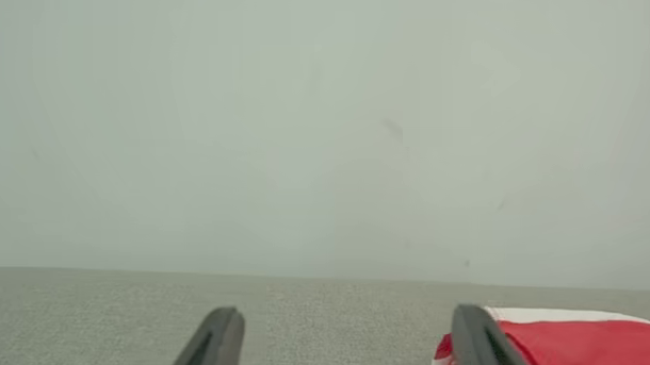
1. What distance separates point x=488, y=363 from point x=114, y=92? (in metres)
0.535
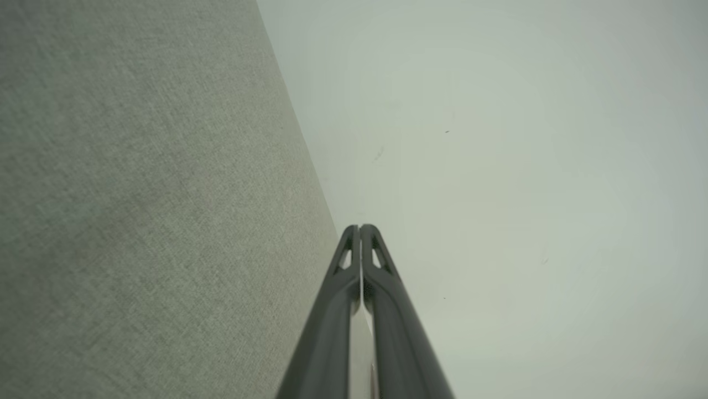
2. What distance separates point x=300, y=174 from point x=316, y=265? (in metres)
0.100
